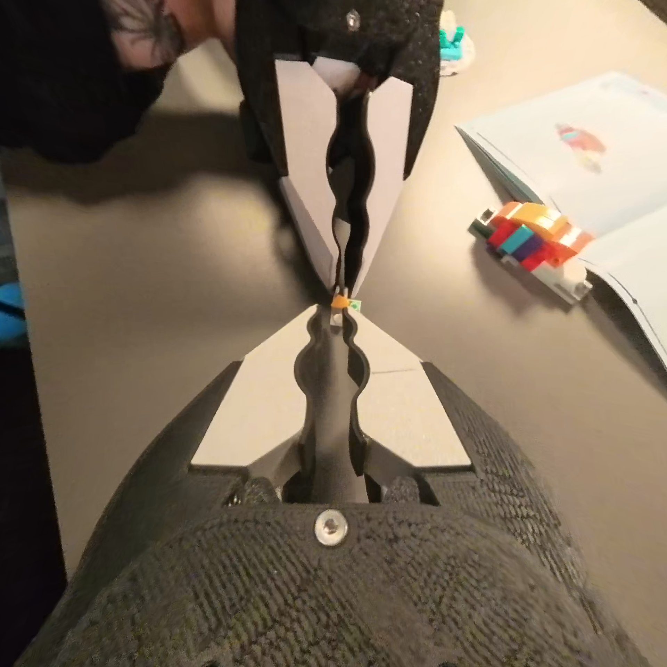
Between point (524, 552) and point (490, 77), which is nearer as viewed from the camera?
point (524, 552)

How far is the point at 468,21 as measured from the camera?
0.257 metres

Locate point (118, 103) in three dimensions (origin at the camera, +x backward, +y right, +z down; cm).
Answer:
(-16.8, -12.9, -13.8)

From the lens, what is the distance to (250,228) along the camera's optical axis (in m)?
0.178

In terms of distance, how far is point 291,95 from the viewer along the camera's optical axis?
0.382 ft

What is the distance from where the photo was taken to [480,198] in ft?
0.645

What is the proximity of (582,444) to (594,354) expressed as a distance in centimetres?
5.4

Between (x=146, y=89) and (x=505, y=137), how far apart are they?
25.2cm

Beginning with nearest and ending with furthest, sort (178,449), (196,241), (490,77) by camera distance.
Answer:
(178,449), (196,241), (490,77)

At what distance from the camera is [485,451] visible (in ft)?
0.220

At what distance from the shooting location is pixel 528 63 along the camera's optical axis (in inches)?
9.60

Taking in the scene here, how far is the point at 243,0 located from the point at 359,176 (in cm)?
7.5

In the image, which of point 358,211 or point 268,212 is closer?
point 358,211

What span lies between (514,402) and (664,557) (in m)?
0.095

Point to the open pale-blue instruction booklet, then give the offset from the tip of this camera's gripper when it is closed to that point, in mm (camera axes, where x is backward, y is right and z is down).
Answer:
(577,158), offset (-44, 172, -110)

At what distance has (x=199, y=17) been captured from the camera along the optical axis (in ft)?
0.490

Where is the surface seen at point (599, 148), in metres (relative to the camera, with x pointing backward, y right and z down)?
(-0.202, 0.192, -0.134)

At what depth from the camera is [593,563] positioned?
0.439 feet
